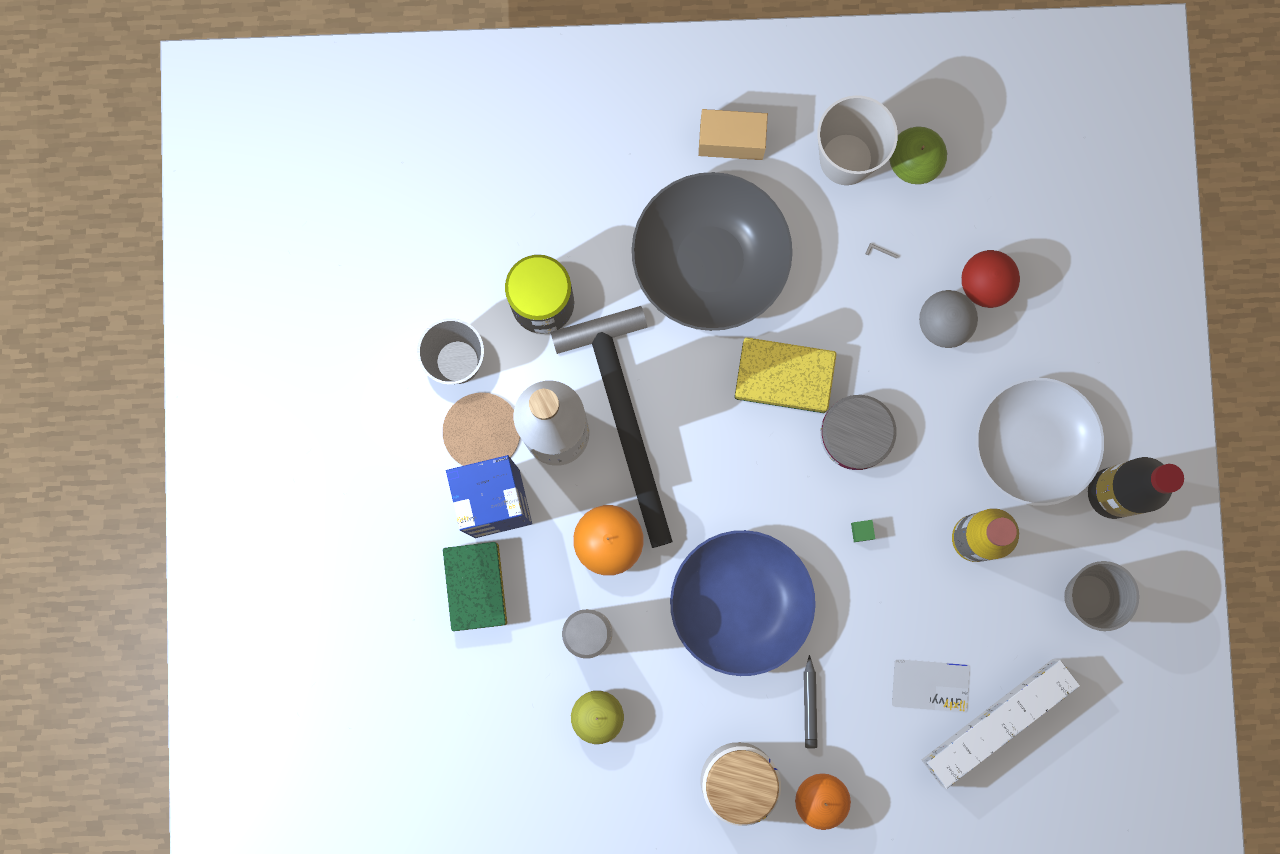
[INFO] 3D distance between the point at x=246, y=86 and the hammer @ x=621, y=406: 2ft.
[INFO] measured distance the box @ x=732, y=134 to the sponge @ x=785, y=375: 1ft.
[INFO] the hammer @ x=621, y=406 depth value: 7ft.
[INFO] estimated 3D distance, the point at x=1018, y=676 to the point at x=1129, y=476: 1ft.
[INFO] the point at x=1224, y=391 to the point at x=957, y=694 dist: 4ft.
